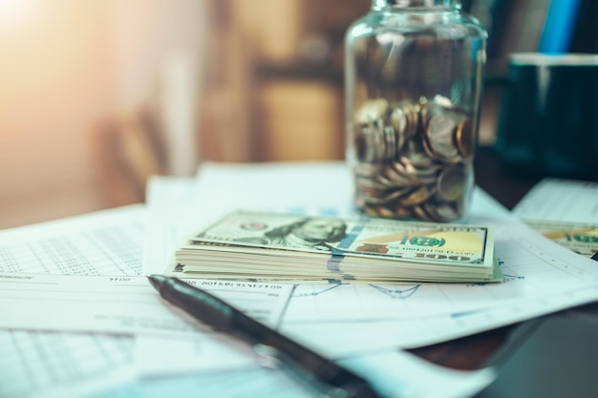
Query: Which is the closer of the two, the spot at (559, 148) or the stack of banknote at (335, 251)?
Result: The stack of banknote at (335, 251)
Query: For this photo, is the spot at (555, 27) or the us dollar banknote at (352, 237) closer to the camera?
Result: The us dollar banknote at (352, 237)
Query: How do the spot at (522, 292) and the spot at (373, 179) compare, which is closer to the camera?
Result: The spot at (522, 292)
